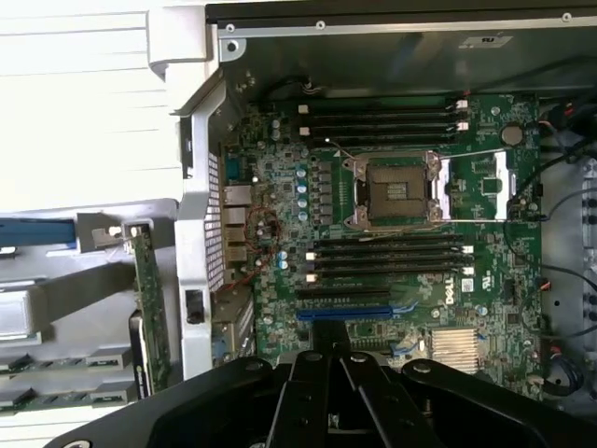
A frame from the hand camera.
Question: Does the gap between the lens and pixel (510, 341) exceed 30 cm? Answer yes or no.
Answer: yes

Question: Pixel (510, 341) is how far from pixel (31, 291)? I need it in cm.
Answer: around 41.5 cm

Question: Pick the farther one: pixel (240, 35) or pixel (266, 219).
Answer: pixel (266, 219)

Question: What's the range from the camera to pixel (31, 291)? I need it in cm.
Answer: around 23.7 cm

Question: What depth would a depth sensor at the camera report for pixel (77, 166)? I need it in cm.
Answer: around 37.1 cm

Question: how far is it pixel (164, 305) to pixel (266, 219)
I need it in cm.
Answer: around 13.7 cm

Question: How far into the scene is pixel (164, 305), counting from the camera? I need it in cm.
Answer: around 37.3 cm

